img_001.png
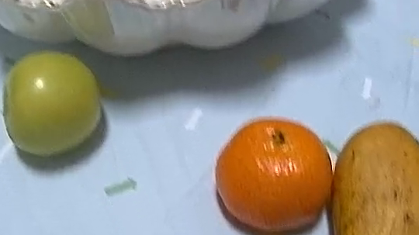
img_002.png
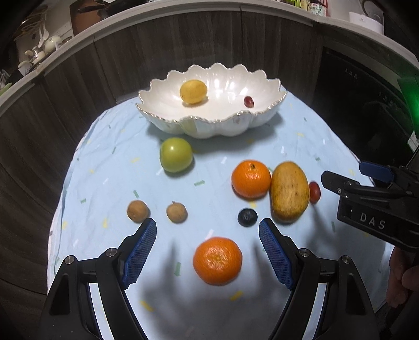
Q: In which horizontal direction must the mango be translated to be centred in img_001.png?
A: Left
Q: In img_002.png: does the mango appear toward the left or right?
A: Right
